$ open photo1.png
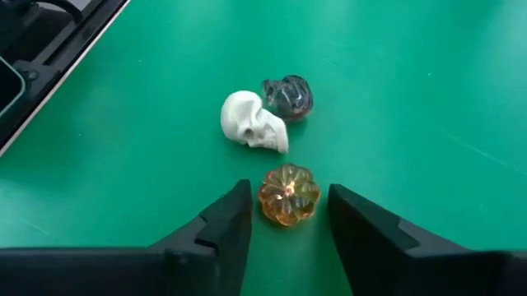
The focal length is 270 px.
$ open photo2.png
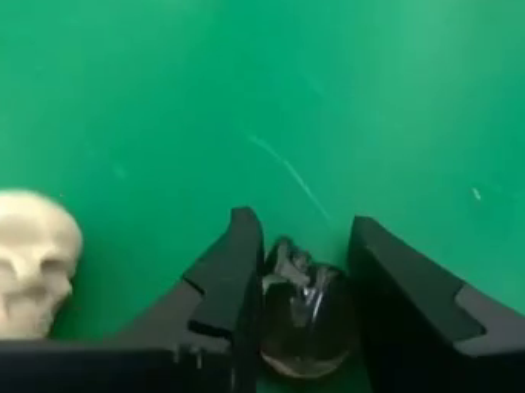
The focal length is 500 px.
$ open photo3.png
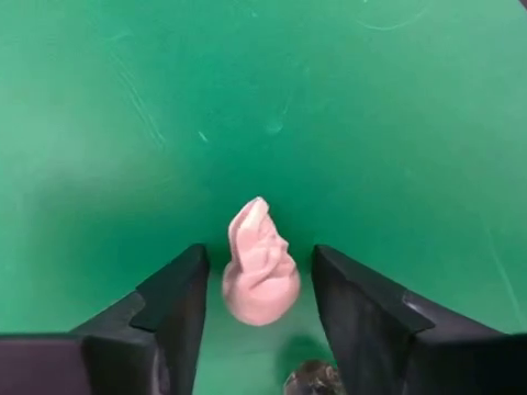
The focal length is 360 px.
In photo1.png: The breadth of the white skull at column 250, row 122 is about 1.1 inches.
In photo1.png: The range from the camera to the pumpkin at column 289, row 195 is 4.1 inches.
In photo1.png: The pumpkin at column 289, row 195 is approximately 0.9 inches in width.
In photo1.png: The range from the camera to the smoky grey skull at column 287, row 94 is 4.6 inches.
